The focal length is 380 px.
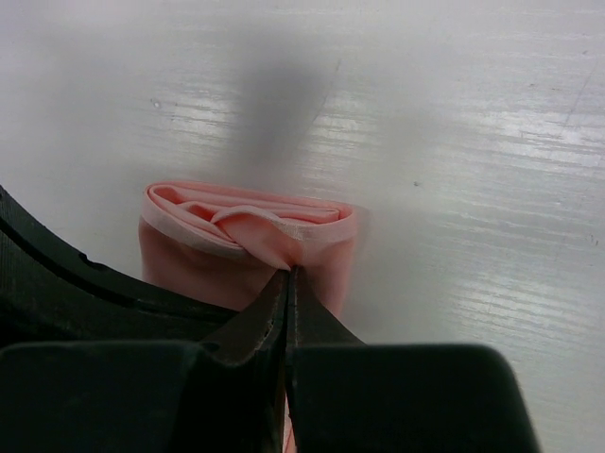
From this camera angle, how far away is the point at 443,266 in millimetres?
142

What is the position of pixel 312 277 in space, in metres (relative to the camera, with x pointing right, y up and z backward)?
(0.003, -0.019, -0.149)

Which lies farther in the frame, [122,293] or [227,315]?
[227,315]

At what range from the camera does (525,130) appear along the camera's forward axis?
0.124 meters

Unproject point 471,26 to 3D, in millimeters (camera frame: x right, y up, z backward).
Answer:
(55, 66, -121)

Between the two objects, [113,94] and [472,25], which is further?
[113,94]

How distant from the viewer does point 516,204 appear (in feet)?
0.427

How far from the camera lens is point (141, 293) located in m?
0.110

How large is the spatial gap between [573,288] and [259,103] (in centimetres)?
13.4

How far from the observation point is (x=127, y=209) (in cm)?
17.3

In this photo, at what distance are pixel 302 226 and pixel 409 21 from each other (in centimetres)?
8.0

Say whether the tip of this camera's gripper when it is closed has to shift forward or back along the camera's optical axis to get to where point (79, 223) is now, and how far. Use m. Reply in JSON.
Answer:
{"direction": "forward", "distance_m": 0.033}

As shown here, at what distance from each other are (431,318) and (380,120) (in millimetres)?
79

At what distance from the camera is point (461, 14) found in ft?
0.396

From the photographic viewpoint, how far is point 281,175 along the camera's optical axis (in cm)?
15.0

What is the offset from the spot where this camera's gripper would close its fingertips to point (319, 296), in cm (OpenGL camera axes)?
(1.2, -0.8, -0.4)

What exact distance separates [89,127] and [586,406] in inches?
9.26

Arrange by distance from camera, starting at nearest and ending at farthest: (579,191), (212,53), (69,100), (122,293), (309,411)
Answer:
(309,411)
(122,293)
(579,191)
(212,53)
(69,100)

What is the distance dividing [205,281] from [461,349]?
0.140 meters

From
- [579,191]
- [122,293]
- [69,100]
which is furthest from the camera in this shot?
[69,100]

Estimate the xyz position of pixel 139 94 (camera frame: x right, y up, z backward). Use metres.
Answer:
(-0.070, 0.057, -0.158)

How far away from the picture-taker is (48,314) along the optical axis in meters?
0.072

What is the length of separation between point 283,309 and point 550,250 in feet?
0.323

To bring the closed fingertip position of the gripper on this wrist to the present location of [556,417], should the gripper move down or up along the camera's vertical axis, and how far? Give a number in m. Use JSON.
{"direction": "down", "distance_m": 0.054}

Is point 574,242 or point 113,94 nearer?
point 574,242

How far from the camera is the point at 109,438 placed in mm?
29

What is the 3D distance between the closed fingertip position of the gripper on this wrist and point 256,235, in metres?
0.022
